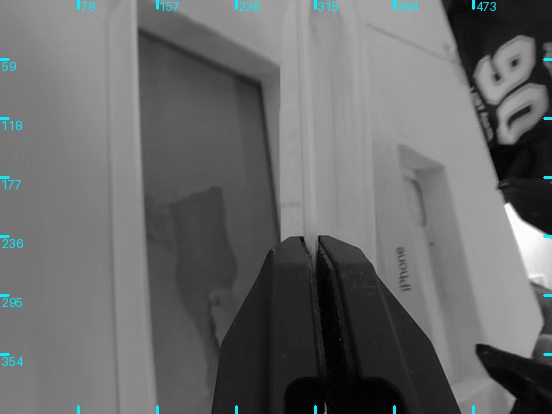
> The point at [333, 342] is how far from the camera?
6.9 centimeters
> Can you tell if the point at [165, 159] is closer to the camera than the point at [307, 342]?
no
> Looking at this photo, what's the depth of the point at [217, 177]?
19.3 centimeters
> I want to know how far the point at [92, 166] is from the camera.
15.4 centimeters
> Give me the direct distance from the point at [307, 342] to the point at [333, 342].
0.9 centimeters
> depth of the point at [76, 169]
14.9 centimeters
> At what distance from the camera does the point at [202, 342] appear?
16.0 centimeters
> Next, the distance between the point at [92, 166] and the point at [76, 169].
0.6 centimeters
